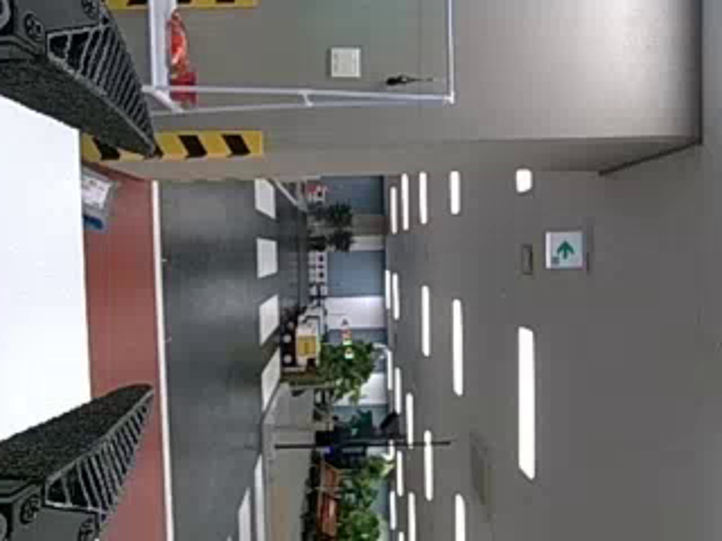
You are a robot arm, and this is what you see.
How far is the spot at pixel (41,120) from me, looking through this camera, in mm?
519
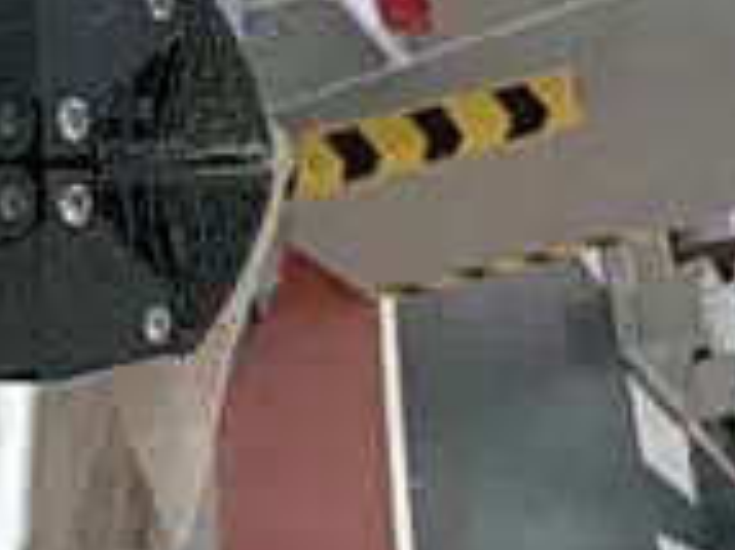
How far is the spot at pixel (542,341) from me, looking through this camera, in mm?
4977
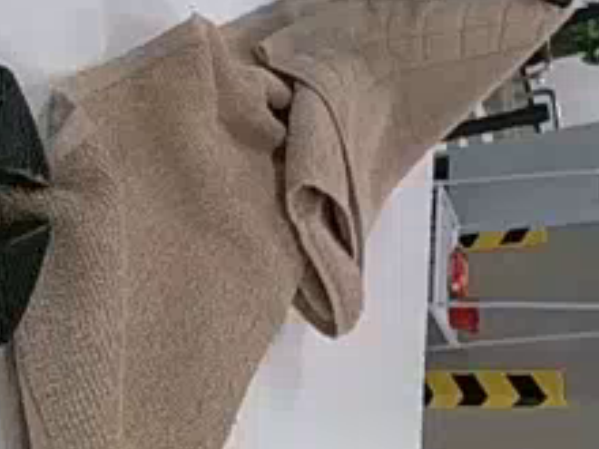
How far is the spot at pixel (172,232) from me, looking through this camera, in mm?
296
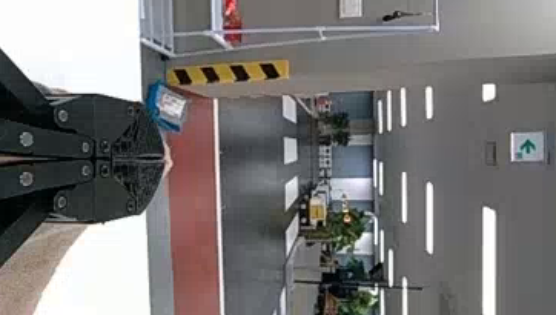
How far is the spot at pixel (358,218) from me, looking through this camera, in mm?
9288
